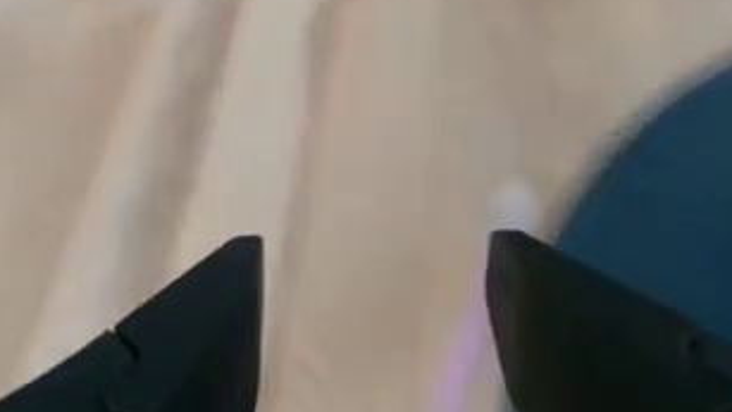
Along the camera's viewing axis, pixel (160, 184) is 31 cm out.
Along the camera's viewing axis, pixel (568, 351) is 8 cm out.
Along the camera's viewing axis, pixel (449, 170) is 30 cm out.
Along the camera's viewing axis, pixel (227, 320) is 8 cm out.
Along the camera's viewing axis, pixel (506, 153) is 30 cm out.
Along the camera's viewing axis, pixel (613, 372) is 8 cm out.
